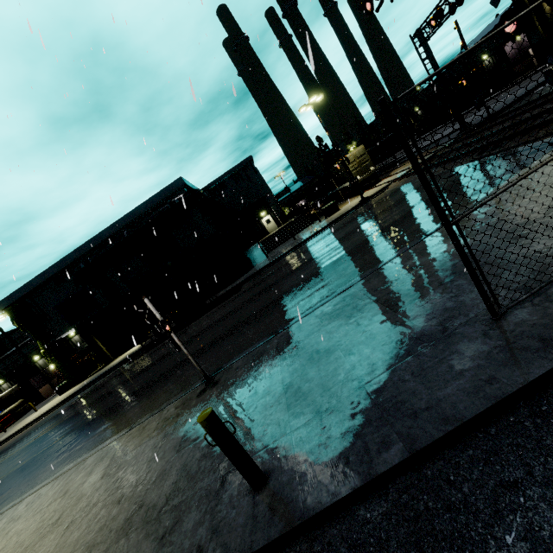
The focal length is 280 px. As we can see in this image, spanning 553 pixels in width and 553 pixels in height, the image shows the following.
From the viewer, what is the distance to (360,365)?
4406 millimetres

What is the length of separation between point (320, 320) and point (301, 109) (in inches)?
978

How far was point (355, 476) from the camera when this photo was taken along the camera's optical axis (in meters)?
2.88

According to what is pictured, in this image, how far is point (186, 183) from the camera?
25375 millimetres

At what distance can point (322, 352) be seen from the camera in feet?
17.8

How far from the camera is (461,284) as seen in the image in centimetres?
472

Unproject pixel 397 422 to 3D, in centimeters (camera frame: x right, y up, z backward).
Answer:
(138, -166, -314)

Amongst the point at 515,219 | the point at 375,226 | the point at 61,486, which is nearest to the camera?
the point at 515,219

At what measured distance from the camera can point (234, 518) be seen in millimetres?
3305

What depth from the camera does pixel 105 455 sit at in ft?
24.1

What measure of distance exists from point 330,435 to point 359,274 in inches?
241

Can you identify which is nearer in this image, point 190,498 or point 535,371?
point 535,371

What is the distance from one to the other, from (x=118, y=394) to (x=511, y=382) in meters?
16.4

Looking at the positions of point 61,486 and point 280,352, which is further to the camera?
point 61,486

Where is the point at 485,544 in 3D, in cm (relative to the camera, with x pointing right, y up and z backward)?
(153, -197, -203)

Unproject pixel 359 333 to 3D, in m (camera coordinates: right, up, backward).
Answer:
(1.57, -1.09, -5.27)

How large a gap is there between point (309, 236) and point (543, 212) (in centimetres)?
1802

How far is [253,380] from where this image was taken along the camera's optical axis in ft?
20.1

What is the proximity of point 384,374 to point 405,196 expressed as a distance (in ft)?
46.6

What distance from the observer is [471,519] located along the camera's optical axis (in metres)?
2.19

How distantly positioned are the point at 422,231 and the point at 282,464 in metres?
8.13

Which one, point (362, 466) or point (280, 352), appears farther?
point (280, 352)

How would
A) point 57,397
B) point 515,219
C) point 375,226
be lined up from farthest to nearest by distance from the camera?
point 57,397
point 375,226
point 515,219
